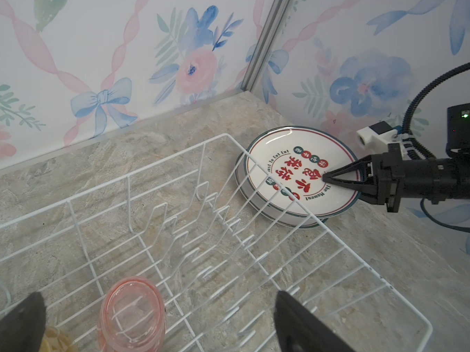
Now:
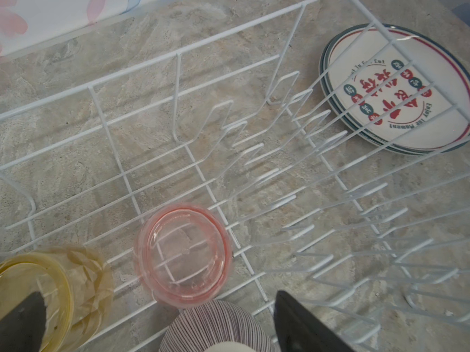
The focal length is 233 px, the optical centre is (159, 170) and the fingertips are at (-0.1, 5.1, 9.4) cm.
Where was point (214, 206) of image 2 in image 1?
[161, 282]
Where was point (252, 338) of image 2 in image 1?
out of view
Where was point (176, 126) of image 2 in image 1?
[132, 220]
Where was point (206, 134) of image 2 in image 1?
[155, 225]
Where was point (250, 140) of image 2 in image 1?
[187, 227]
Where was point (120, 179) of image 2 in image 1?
[87, 267]
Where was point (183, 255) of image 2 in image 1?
[138, 325]
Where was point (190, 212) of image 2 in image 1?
[135, 283]
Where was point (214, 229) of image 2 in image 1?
[153, 293]
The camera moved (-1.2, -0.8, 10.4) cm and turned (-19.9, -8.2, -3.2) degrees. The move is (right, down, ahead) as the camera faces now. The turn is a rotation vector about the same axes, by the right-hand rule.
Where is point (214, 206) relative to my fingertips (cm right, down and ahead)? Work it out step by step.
In image 1: (161, 282)
Lens distortion: small
Without the rotation = (161, 282) rotated by (19.9, 8.2, 3.2) degrees = (190, 195)
Disparity in x = 190 - 214 = -24 px
Pixels from centre = 190 - 159 = 31 px
Depth = (focal length * move right - pixels from centre * move ahead) / disparity = (233 * (-1.2) - 31 * 10.4) / (-24) = (-279.6 - 322.4) / (-24) = -602 / (-24) = 25.1 cm
Right of the camera ~ 5.9 cm
Down from the camera ~ 3.6 cm
Offset = (right, down, depth) - fingertips = (5.9, 3.6, 25.1) - (-0.1, 5.1, 9.4) = (6.0, -1.5, 15.7) cm
Is that point where the fingertips would close? no
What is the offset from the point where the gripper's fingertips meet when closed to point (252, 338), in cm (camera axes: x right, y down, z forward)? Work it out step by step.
In image 1: out of view, so can't triangulate
Estimated depth ~ 18.3 cm
Right of the camera ~ 7.3 cm
Down from the camera ~ 12.4 cm
Offset = (right, down, depth) - fingertips = (7.3, 12.4, 18.3) - (-0.1, 5.1, 9.4) = (7.4, 7.3, 8.9) cm
Is that point where the fingertips would close? no
